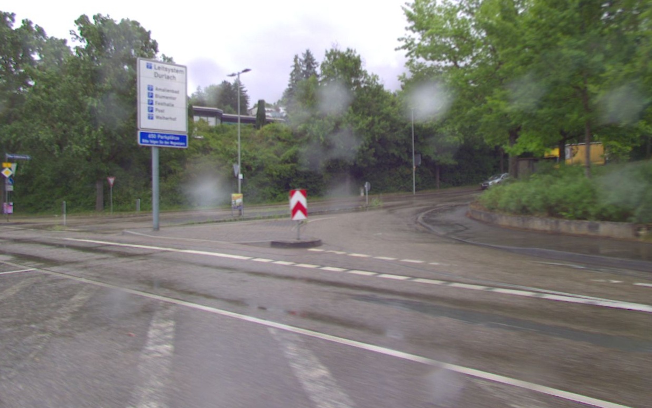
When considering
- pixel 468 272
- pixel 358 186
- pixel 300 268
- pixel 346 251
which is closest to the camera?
pixel 468 272

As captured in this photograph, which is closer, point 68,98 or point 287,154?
point 68,98

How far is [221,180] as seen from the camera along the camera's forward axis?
45.4 meters

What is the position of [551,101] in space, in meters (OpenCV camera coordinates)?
(7.57, -3.32, 17.39)

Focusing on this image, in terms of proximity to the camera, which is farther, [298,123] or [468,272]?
[298,123]

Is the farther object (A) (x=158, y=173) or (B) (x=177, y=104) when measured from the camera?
(A) (x=158, y=173)

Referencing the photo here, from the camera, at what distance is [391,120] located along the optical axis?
47688 mm

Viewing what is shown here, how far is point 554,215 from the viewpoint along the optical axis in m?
16.9

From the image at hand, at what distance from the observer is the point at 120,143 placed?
41136 millimetres

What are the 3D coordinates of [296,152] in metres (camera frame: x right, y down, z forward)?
(-2.63, -4.47, 47.00)

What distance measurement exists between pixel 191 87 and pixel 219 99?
119 cm

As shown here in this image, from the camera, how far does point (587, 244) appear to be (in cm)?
1293

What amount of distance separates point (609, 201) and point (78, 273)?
13.4m

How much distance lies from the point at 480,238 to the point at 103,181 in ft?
129

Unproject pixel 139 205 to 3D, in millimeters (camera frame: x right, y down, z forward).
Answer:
(-15640, 114, 44819)

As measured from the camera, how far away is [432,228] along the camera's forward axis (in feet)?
64.5

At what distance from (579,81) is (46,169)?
49.9 metres

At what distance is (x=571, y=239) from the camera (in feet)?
50.4

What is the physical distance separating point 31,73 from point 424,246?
39.6 m

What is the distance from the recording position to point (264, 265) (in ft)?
35.2

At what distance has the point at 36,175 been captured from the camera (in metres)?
49.1

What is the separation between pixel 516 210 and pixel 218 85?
11636 mm

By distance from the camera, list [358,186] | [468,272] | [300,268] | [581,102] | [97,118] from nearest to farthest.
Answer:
[468,272], [300,268], [581,102], [97,118], [358,186]
